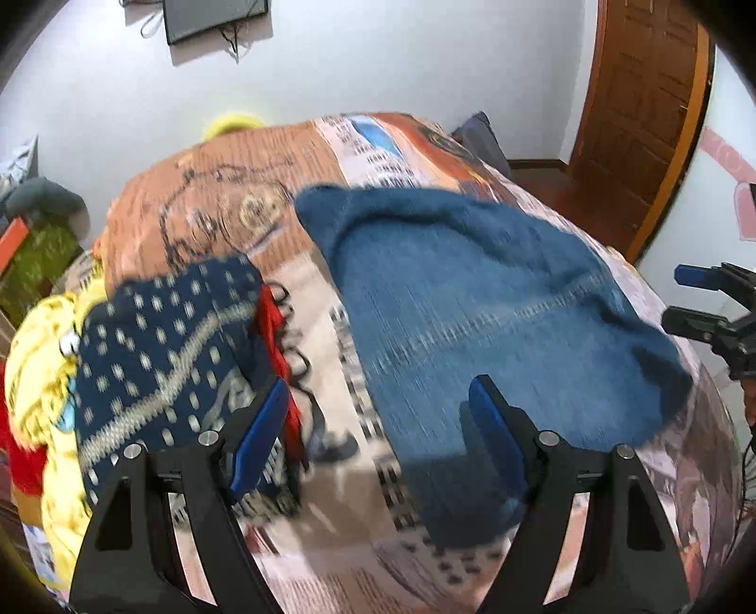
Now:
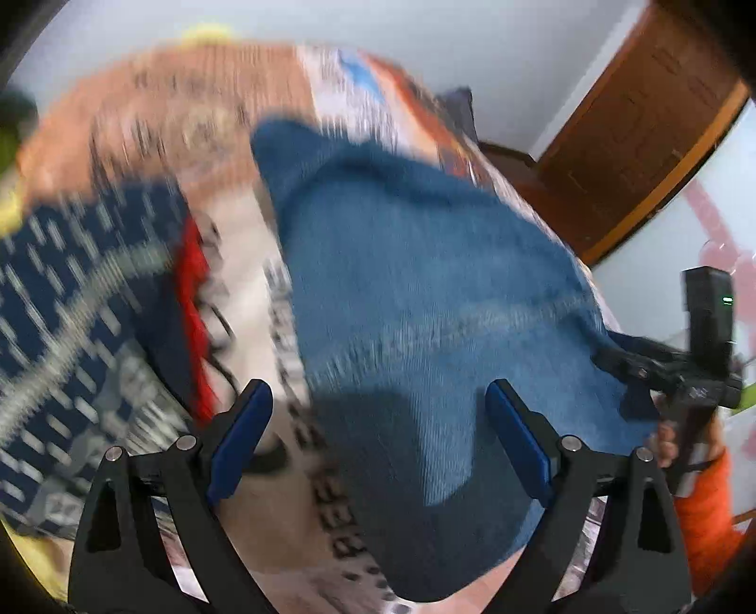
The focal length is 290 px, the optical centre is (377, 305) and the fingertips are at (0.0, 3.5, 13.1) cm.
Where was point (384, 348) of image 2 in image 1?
[413, 348]
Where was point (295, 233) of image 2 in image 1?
[341, 278]
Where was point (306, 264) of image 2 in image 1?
[350, 298]
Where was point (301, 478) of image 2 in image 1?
[368, 464]
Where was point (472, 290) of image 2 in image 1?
[484, 292]
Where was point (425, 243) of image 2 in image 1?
[441, 262]
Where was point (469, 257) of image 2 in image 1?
[480, 265]
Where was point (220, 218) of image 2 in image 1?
[286, 279]
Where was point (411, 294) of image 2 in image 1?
[430, 305]
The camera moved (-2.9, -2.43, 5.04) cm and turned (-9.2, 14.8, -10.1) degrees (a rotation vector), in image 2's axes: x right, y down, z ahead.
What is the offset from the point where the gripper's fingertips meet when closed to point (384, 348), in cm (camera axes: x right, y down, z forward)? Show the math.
Same point in image 1: (413, 348)
Lens distortion: small
Corrected for the turn = (413, 348) rotated by (9.2, -14.8, 10.1) degrees = (334, 300)
Parallax in x = 334 - 384 = -50 px
Pixels from centre = 334 - 377 = -43 px
Depth = (focal length * move right - pixels from centre * move ahead) / parallax = (290 * (-2.9) - (-43) * 5.04) / (-50) = (-841 - (-216.72)) / (-50) = -624.28 / (-50) = 12.5 cm
Right of the camera = (x - centre x) * depth / focal length = (384 - 377) * 12.5 / 290 = 0.3 cm
Down from the camera = (y - centre y) * depth / focal length = (348 - 305) * 12.5 / 290 = 1.9 cm
From the fingertips = (right, down, depth) - fingertips = (0.3, 1.9, 12.5) - (0.0, 3.5, 13.1) = (0.3, -1.6, -0.6) cm
Between the fingers? maybe
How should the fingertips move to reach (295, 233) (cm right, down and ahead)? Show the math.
Same point in image 1: (341, 278)
Lens distortion: too large to triangulate
Depth by eye: about 16.4 cm
Right of the camera: about -4.9 cm
Down from the camera: about -4.3 cm
From the fingertips = (right, down, depth) - fingertips = (-4.9, -4.3, 16.4) - (0.0, 3.5, 13.1) = (-4.9, -7.8, 3.3) cm
Between the fingers? no
